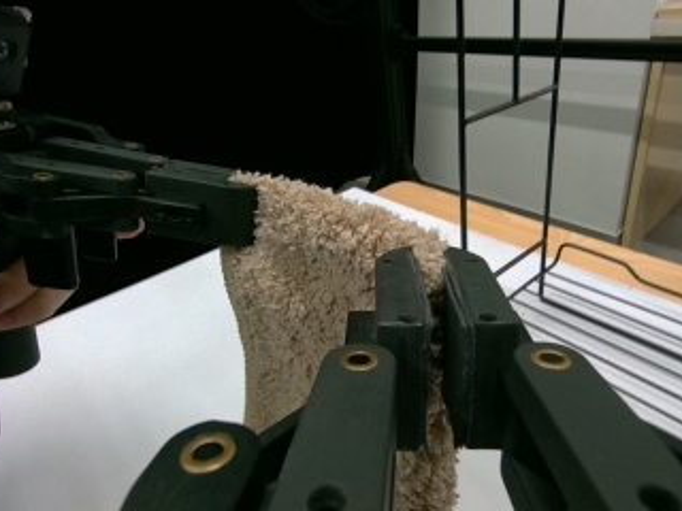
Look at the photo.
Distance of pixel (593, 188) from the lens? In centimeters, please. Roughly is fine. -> around 141 cm
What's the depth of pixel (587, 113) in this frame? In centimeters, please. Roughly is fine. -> around 134 cm
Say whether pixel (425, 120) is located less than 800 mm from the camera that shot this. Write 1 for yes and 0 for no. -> 0
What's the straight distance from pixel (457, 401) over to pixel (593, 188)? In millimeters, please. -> around 1565 mm
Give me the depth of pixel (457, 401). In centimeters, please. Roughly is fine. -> around 8 cm
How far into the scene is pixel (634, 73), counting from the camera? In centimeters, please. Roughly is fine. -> around 120 cm
